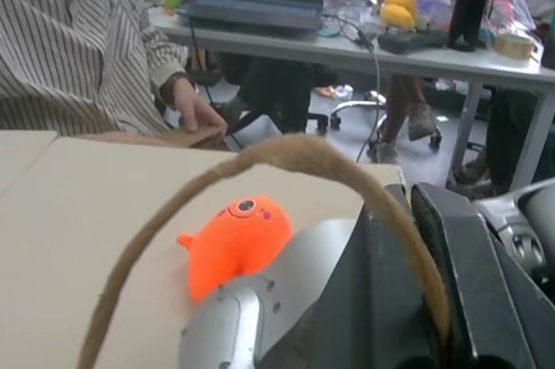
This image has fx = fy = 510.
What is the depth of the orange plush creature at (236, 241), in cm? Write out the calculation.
Real size ≈ 9.3 cm
Edge pixels: (188, 267), (286, 216)
Apparent size = √((286 − 188)² + (267 − 216)²) = 110 px
Distance from the camera = focal length × real size / apparent size = 510 × 9.3 / 110 = 43.1 cm
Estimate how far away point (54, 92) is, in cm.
89.6
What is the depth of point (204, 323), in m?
0.26
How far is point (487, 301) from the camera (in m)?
0.06
